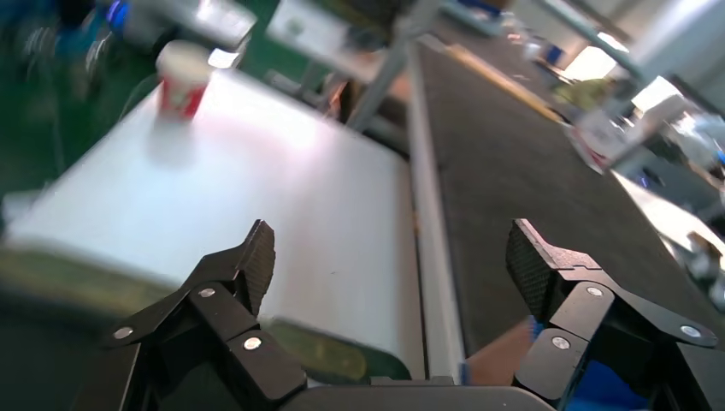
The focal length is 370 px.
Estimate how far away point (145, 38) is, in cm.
191.8
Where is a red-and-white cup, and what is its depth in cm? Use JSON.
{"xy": [181, 82], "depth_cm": 61.5}
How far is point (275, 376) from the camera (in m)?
0.072
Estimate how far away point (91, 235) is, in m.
0.456
